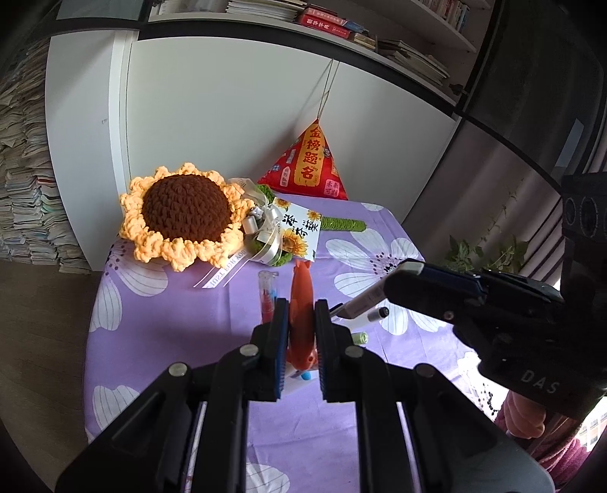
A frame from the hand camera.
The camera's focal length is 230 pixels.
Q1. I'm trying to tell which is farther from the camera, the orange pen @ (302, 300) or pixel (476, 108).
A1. Pixel (476, 108)

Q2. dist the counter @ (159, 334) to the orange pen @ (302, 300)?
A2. 203 millimetres

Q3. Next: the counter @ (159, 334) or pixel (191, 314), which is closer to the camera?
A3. The counter @ (159, 334)

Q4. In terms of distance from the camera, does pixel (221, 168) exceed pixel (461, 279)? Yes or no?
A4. Yes

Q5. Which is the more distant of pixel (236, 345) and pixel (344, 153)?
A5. Pixel (344, 153)

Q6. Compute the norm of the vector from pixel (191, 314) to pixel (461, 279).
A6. 273 millimetres

